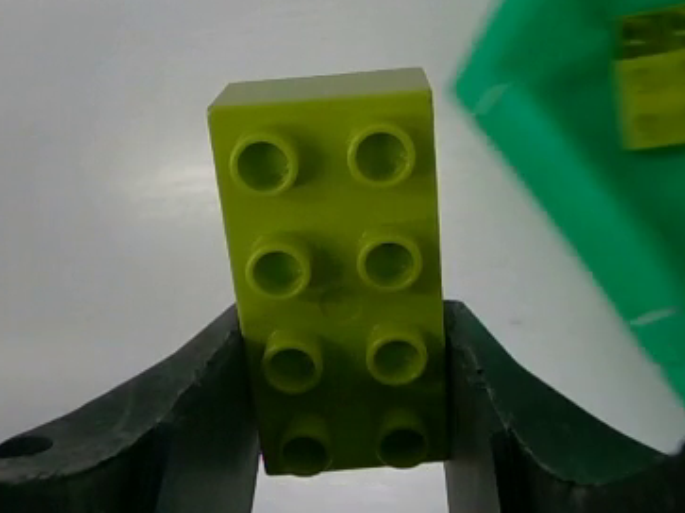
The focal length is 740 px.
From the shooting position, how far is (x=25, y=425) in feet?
1.21

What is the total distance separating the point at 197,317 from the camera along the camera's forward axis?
339 millimetres

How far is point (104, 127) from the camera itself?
353mm

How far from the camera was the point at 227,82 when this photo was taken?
1.073 ft

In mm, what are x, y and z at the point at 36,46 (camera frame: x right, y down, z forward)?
(-150, -103, 365)

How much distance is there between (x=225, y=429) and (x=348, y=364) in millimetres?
22

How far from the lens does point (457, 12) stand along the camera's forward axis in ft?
0.94

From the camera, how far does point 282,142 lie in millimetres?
103

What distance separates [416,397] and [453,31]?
20.6 cm

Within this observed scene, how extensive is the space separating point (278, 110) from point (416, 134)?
2.0 centimetres

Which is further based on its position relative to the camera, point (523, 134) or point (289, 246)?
point (523, 134)

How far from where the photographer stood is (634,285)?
0.758ft

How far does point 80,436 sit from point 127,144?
0.28m

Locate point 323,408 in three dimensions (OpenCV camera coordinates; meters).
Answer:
(-0.003, 0.024, 0.120)

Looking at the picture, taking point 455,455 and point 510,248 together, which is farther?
point 510,248

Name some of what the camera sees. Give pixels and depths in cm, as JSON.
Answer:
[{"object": "eight-stud brick", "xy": [325, 208], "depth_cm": 10.8}]

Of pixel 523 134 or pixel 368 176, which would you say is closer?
pixel 368 176

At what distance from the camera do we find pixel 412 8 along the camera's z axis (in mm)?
295
